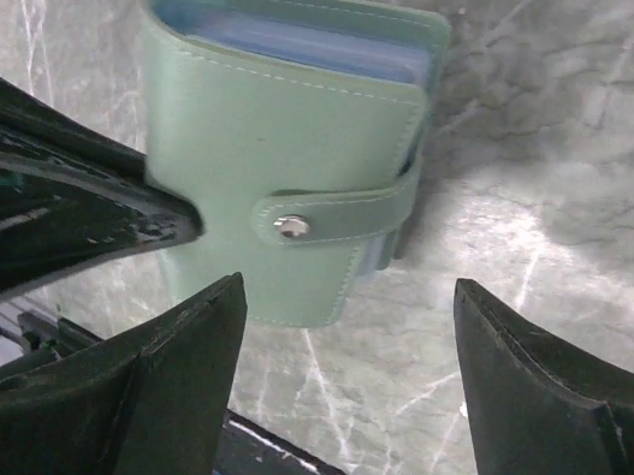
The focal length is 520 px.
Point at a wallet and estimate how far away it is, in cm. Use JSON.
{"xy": [291, 76], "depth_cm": 12.3}
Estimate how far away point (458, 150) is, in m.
0.176
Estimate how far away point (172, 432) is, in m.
0.095
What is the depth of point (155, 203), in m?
0.154
